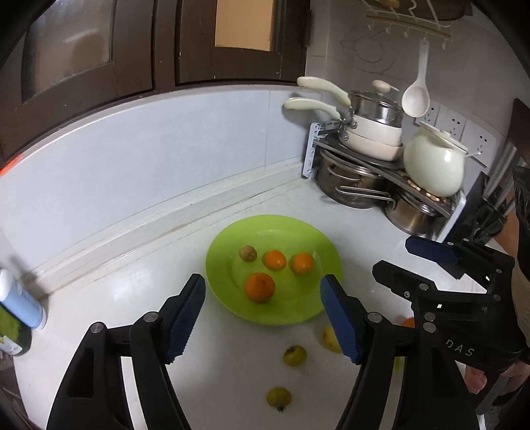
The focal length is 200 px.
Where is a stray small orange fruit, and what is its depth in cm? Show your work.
Location: (260, 285)
Edges: (248, 297), (270, 276)
Apparent size = sqrt((270 - 248)**2 + (297 - 276)**2) = 30 px
Real size ~ 4.2 cm
Distance = focal length * real size / apparent size = 200 * 4.2 / 30 = 28.0 cm
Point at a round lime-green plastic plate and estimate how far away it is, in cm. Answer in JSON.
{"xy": [295, 302], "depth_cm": 27.9}
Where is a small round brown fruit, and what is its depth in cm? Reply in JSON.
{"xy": [247, 253], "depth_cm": 32.4}
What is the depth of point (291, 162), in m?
0.537
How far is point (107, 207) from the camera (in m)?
0.275
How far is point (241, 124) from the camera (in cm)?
37.0
